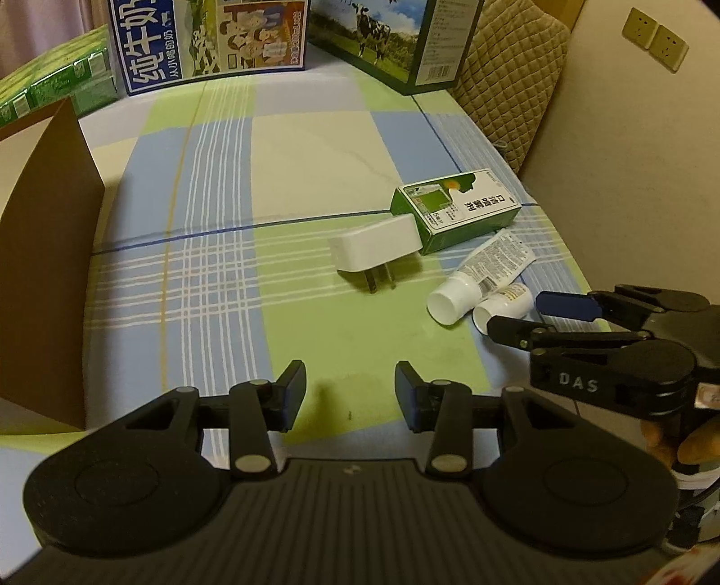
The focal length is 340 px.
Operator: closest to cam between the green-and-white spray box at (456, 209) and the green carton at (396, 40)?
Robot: green-and-white spray box
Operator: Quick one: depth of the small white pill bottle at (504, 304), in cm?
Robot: 22.9
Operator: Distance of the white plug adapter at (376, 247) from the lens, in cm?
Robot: 21.9
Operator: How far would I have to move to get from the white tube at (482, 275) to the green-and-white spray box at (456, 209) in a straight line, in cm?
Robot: 6.0
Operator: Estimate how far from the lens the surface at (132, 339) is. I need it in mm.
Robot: 205
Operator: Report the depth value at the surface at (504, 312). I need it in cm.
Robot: 22.6
